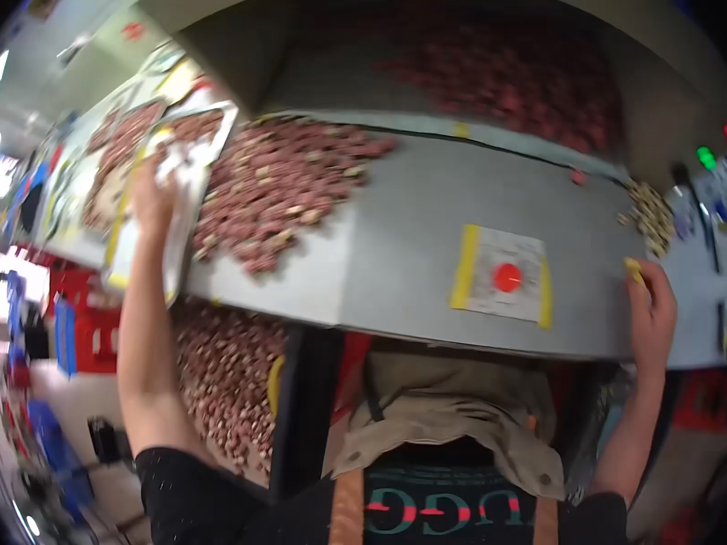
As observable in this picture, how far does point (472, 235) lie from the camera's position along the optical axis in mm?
278

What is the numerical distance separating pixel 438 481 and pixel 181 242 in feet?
1.378

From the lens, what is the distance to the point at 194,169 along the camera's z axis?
1.191 feet

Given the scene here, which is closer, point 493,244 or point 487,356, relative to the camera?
point 493,244

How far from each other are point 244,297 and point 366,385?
0.238 metres

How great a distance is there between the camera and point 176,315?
523 mm

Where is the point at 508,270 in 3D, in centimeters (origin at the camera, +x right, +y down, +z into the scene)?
(15.1, -0.3, 26.4)

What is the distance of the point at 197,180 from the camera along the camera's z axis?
1.171ft

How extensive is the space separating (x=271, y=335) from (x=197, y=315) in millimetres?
205

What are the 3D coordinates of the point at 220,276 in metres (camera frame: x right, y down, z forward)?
(-0.184, 0.005, 0.328)

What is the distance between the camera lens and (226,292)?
1.065 ft

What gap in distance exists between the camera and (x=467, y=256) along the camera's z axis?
27.6 cm

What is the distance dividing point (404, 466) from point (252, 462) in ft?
1.457

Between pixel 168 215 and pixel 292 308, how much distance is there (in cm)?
21.2

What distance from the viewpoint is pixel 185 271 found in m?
0.327

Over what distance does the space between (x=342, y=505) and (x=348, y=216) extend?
0.942ft

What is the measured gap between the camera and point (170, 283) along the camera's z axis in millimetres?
321

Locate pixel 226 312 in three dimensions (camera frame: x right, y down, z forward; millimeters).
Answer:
(-279, 81, 519)

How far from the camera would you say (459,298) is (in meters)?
0.273
